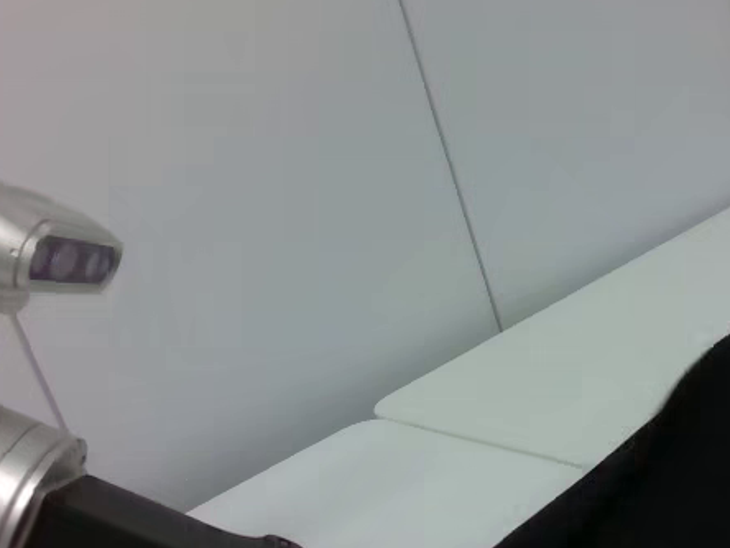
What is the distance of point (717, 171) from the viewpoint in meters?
1.060

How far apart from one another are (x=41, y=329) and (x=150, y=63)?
0.711 feet

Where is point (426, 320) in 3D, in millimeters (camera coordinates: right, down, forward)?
(56, 42, 911)

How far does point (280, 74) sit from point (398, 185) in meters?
0.141

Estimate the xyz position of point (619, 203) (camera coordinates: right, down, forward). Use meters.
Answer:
(0.258, -0.072, 1.004)

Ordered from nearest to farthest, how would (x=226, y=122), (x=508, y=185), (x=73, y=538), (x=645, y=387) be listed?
(x=73, y=538), (x=645, y=387), (x=226, y=122), (x=508, y=185)

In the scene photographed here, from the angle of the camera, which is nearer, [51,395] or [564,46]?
[51,395]

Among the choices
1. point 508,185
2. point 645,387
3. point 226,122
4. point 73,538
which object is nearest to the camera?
point 73,538

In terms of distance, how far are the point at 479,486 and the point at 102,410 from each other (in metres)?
0.323

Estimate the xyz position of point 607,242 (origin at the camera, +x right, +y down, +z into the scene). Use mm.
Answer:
(246, -32, 1002)

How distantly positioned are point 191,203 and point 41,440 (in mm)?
402

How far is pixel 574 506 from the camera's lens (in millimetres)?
543

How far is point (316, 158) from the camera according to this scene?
2.784 feet

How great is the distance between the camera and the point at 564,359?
0.791 m

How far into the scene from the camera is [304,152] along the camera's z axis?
843mm

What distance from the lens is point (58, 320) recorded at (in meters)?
0.770

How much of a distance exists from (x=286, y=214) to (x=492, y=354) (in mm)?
214

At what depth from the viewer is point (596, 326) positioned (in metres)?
0.840

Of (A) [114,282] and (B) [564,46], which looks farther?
(B) [564,46]

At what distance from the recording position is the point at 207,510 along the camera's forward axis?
0.738m

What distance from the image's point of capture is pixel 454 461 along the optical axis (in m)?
0.673

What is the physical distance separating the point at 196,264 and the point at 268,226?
68 mm
